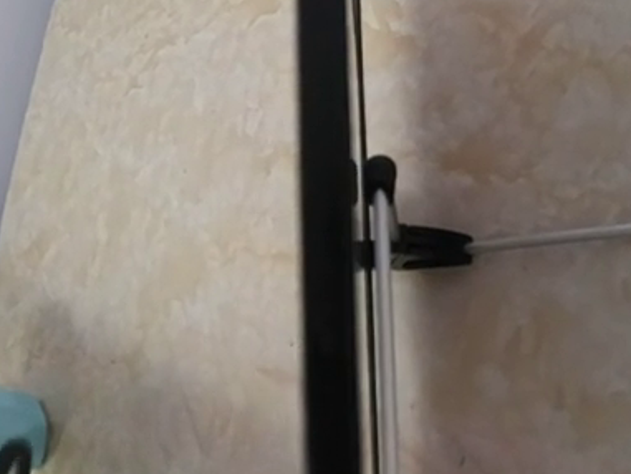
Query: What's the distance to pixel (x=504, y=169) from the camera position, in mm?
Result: 368 mm
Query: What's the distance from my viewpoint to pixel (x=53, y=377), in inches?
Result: 25.5 in
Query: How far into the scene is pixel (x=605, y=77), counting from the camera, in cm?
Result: 33.6 cm
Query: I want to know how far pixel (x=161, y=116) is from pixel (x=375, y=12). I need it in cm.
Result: 20.6 cm
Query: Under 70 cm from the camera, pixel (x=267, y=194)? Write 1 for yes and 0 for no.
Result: 1
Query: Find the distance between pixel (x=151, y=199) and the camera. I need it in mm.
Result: 580 mm
